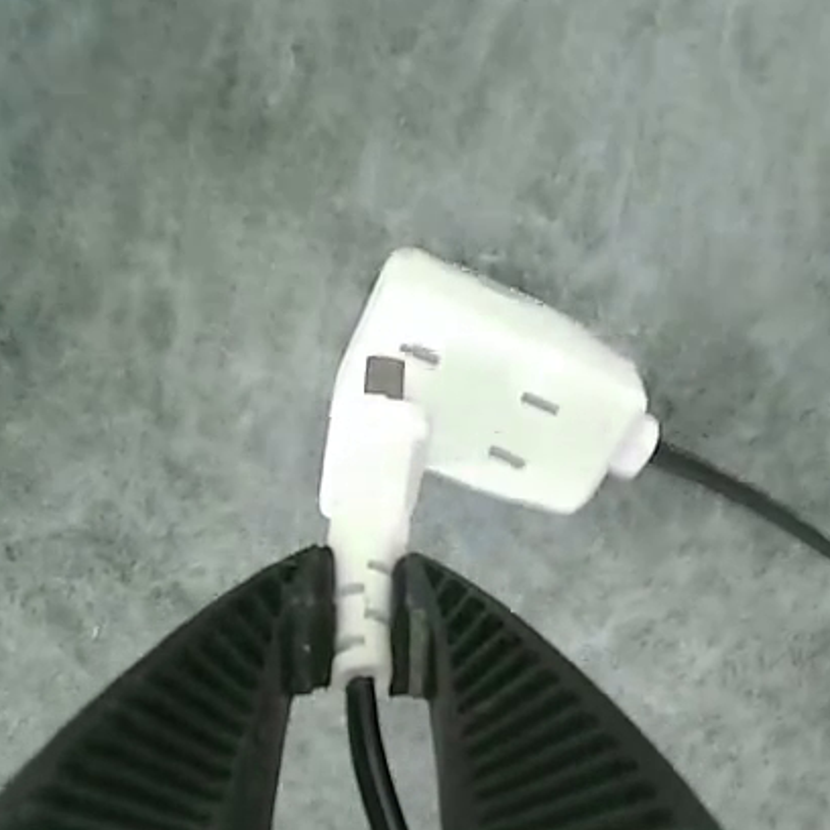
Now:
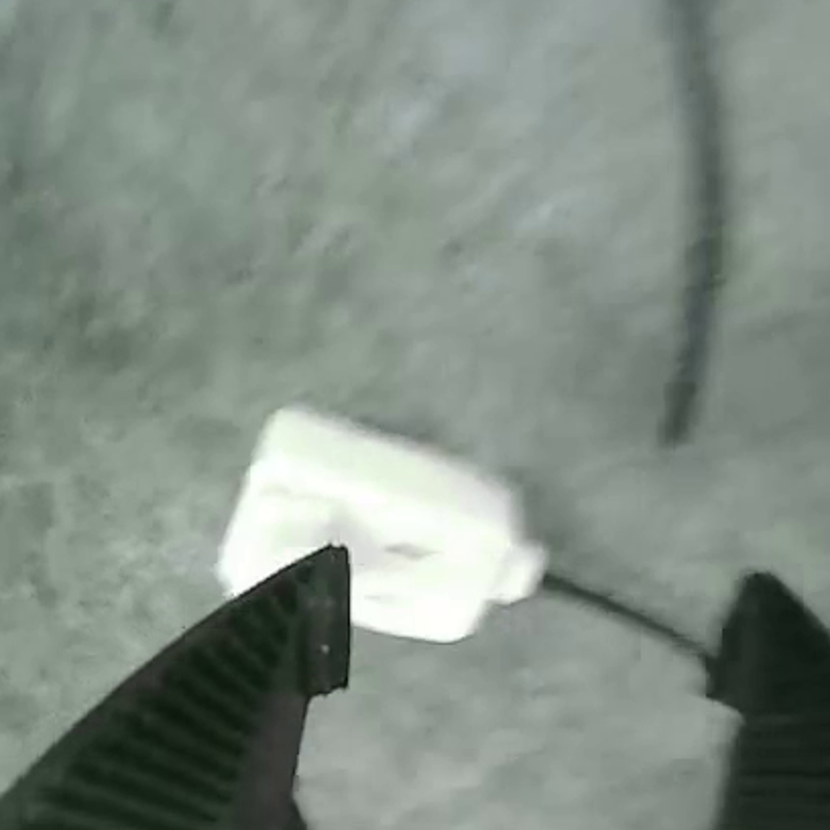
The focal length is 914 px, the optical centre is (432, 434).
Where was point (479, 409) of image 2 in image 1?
[648, 214]
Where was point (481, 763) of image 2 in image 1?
[603, 622]
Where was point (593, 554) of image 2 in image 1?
[751, 388]
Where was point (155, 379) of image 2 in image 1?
[297, 168]
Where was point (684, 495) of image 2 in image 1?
out of view
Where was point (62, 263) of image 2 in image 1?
[206, 23]
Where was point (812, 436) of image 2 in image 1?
out of view
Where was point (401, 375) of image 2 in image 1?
[567, 170]
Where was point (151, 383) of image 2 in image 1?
[293, 172]
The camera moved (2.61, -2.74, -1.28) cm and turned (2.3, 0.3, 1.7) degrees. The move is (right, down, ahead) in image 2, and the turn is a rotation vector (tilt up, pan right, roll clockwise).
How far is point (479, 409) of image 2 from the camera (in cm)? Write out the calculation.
Same point in image 1: (648, 214)
Lens distortion: small
With the camera's turn undone = (648, 214) rotated by (-2.3, -0.3, -1.7) degrees = (635, 247)
Parallax in y = 247 - 409 = -162 px
Pixels from centre = 247 - 434 = -187 px
Depth = (focal length * move down - pixels from centre * move ahead) / parallax = (914 * (-2.74) - (-187) * (-1.28)) / (-162) = (-2504.36 - 239.36) / (-162) = -2743.72 / (-162) = 16.9 cm
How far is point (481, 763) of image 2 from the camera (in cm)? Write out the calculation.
Same point in image 1: (603, 622)
Lens distortion: small
With the camera's turn undone = (603, 622) rotated by (-2.3, -0.3, -1.7) degrees = (606, 655)
Parallax in x = 606 - 481 = 125 px
Pixels from centre = 606 - 432 = 174 px
Depth = (focal length * move right - pixels from centre * move ahead) / parallax = (914 * 2.61 - 174 * (-1.28)) / 125 = (2385.54 - (-222.72)) / 125 = 2608.26 / 125 = 20.9 cm
